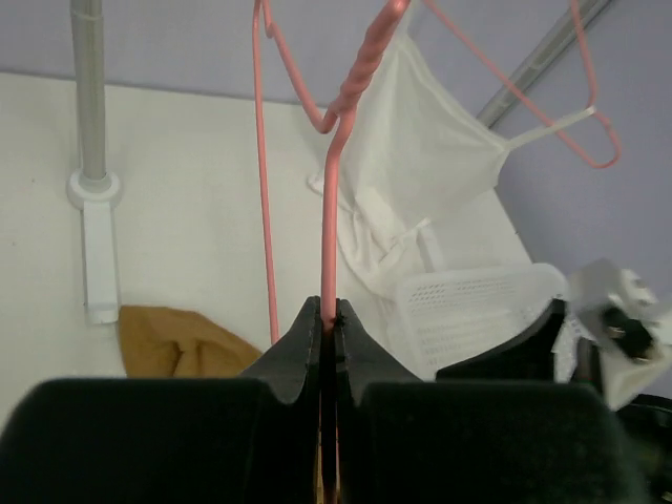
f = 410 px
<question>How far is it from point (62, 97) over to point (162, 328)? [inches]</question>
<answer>Approximately 15.2 in</answer>
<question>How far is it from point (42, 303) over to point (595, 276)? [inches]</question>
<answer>Approximately 20.3 in</answer>
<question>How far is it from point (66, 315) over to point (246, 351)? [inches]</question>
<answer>Approximately 7.9 in</answer>
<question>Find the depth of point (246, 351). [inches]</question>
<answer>Approximately 19.4 in</answer>
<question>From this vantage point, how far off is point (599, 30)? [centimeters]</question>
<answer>Approximately 76.4 cm</answer>
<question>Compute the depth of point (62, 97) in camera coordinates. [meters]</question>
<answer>Approximately 0.578 m</answer>
